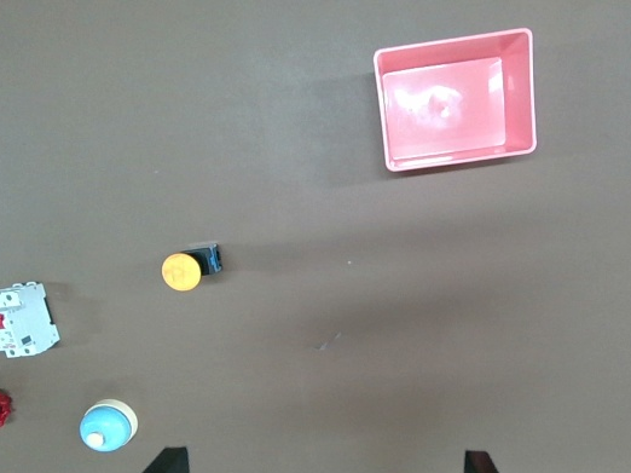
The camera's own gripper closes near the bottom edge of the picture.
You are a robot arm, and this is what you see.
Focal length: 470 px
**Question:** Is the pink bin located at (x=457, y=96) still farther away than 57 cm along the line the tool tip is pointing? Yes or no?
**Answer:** no

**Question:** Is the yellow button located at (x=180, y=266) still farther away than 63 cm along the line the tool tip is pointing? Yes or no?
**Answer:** no

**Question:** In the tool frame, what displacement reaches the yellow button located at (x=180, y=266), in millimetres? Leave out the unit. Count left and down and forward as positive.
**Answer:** [168, -49, 314]

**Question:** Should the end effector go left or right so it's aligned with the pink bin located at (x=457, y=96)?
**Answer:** right

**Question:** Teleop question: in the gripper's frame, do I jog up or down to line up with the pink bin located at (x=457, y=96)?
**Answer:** up

